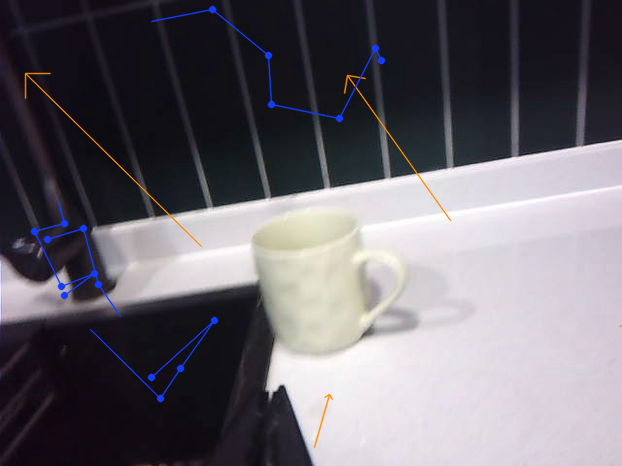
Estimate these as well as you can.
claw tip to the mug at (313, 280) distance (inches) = 8.7
